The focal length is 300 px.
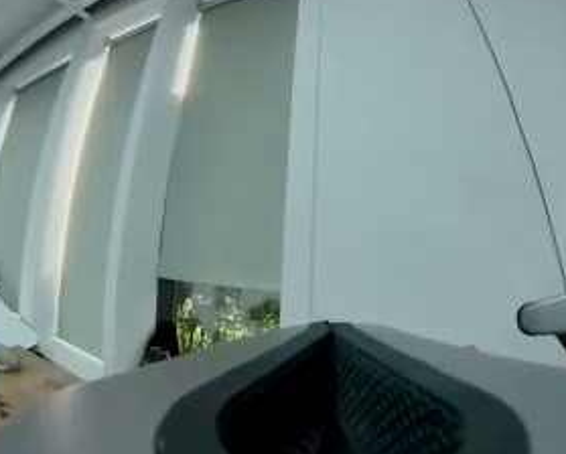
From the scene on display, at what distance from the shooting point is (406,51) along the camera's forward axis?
89.8 centimetres

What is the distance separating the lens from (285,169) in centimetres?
128.1

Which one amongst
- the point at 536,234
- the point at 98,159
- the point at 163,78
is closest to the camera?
the point at 536,234

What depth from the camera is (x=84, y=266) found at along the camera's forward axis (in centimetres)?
182.0

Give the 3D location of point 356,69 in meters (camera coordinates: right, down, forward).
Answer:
(0.257, -0.564, 0.977)

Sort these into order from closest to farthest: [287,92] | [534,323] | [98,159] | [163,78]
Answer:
[534,323], [287,92], [163,78], [98,159]

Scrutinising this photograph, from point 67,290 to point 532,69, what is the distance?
2.709m

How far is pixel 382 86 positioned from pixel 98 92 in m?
2.118

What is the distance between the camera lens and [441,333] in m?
0.803

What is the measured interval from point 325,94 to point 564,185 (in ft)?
2.787

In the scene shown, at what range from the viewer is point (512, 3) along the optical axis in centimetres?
72.6

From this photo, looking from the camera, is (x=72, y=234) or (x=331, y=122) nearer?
(x=331, y=122)

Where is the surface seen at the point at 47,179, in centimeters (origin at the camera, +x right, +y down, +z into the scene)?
(-164.4, -26.2, 188.0)

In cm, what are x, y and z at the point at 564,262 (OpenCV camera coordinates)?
(77.6, 13.8, 65.7)

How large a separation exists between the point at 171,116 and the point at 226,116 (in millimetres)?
343

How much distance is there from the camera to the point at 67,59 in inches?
89.64

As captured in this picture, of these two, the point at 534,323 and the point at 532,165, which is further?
the point at 532,165

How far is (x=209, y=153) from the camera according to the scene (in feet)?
4.828

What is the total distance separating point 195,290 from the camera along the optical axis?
1.584 meters

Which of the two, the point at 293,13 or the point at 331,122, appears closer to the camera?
the point at 331,122

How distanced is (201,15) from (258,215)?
1.402m

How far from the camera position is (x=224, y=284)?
1365mm

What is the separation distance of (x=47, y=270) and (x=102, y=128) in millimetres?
1028
